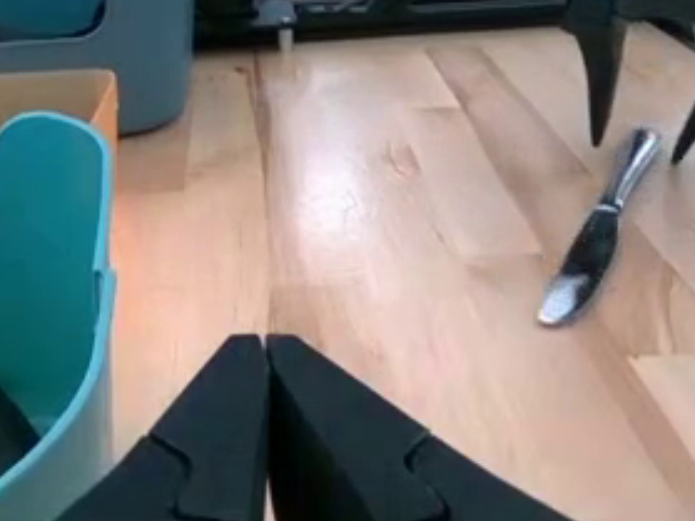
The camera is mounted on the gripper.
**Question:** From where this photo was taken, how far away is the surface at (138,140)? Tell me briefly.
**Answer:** About 52.7 centimetres.

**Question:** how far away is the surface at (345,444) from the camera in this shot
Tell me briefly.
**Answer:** Around 7.4 centimetres.

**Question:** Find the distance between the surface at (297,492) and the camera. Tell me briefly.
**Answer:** Around 8.4 centimetres.

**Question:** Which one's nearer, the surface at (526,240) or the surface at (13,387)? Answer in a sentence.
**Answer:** The surface at (13,387) is closer.

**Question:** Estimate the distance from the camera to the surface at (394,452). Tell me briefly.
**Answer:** About 7.3 centimetres from the camera.

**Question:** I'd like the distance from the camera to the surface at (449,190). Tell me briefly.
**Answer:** Close to 47.2 centimetres.

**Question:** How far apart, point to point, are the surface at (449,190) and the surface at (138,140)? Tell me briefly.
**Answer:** Somewhere around 20.8 centimetres.

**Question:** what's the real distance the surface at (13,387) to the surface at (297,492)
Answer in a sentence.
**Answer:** That's roughly 24.9 centimetres.

